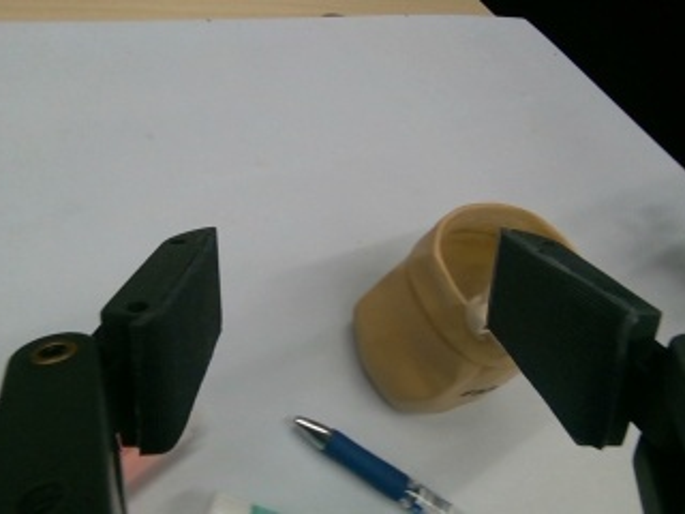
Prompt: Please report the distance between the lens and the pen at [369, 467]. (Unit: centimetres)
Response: 19.4 centimetres

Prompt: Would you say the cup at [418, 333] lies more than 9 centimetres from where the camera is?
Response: Yes

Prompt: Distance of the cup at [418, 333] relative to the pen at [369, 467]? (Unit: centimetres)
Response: 6.1 centimetres

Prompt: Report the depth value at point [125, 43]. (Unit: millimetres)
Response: 296 millimetres

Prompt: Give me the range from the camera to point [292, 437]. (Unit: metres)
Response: 0.198 metres

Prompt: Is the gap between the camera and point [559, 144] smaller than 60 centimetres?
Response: Yes

